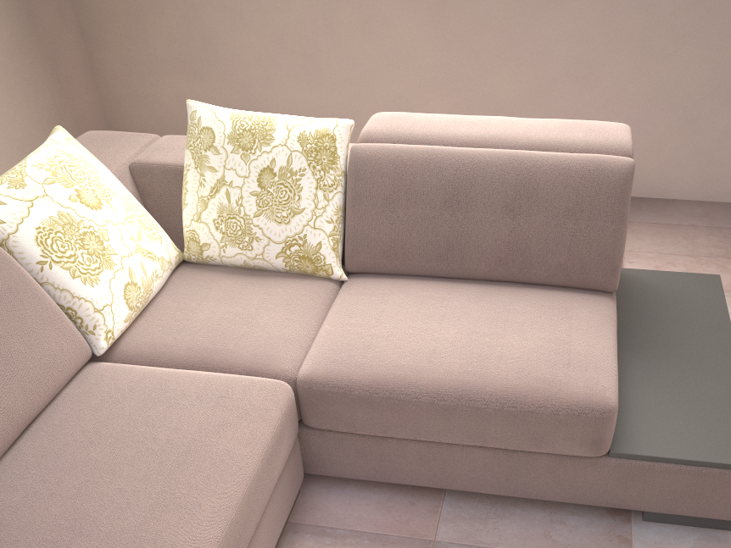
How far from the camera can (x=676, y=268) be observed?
3.11 metres

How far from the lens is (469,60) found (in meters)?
3.67

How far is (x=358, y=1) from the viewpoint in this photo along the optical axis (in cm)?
369

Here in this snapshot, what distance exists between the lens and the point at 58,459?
1.63 meters

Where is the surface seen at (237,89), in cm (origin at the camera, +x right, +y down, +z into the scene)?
(-58, -81, 399)

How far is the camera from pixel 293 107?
3.96m

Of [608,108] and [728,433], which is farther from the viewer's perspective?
[608,108]

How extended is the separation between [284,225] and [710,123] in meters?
2.17

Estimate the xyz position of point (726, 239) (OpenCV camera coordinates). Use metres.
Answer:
(1.52, -0.15, 3.32)

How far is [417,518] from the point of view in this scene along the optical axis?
1.95m

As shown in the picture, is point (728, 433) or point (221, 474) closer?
point (221, 474)

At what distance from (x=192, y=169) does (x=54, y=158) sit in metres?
0.39

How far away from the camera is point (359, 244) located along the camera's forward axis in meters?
2.31

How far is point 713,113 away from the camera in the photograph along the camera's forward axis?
3508 mm

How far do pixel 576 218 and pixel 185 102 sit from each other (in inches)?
96.6

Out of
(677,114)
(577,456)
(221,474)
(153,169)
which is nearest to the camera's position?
(221,474)

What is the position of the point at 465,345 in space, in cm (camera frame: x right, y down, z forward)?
(25, 17, 195)

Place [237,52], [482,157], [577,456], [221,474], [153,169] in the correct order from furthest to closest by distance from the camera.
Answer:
[237,52], [153,169], [482,157], [577,456], [221,474]

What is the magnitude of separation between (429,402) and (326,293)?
0.55m

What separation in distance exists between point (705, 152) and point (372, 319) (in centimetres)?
220

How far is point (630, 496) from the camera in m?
1.83

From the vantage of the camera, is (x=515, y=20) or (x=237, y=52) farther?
(x=237, y=52)

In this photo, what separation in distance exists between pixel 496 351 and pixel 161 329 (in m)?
0.88
